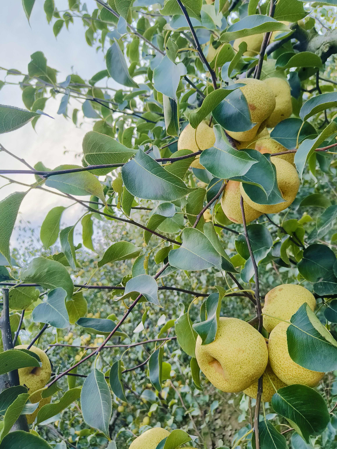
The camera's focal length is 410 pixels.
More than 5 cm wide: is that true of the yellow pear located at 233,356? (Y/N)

Y

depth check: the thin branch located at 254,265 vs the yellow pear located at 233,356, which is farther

thin branch

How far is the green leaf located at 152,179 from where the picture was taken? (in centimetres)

40.9

